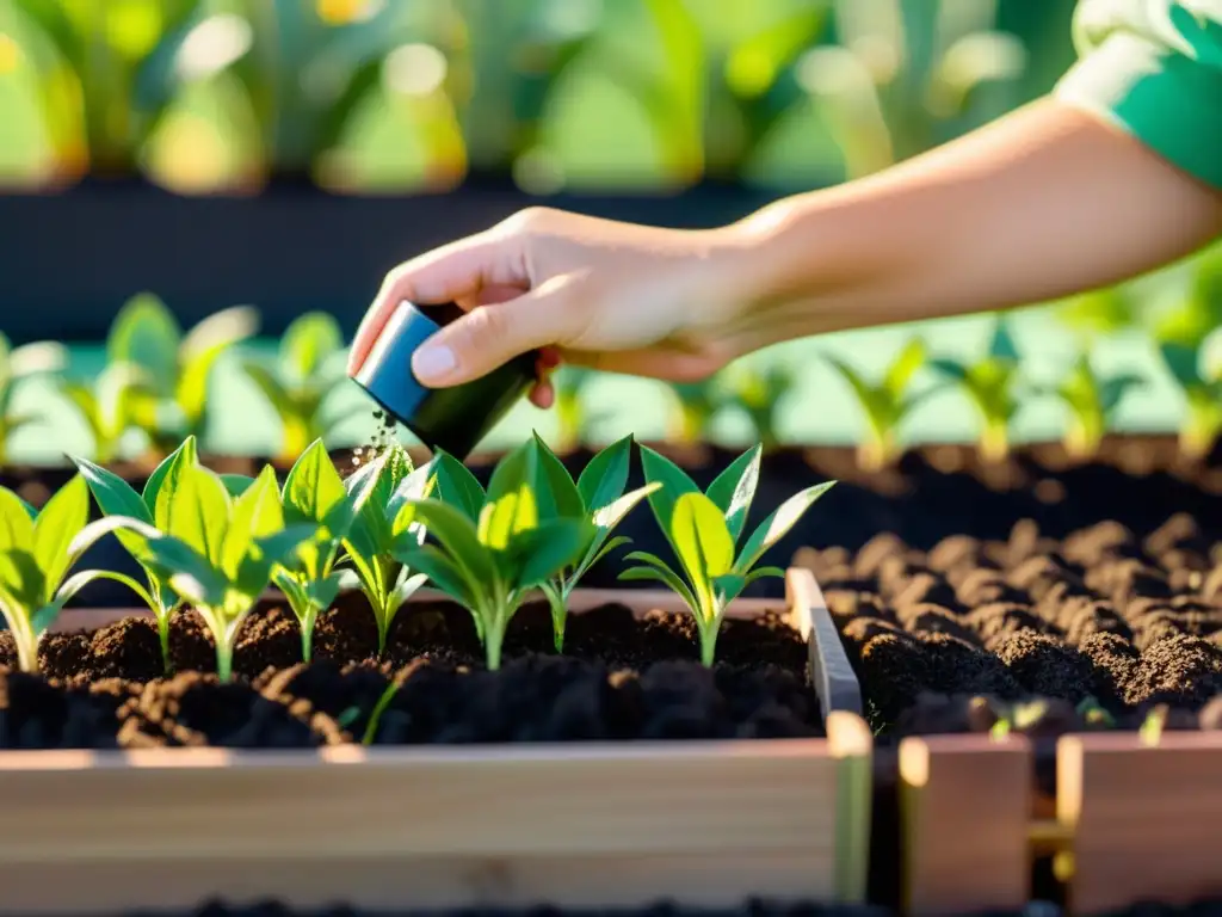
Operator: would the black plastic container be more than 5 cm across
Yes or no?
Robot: yes
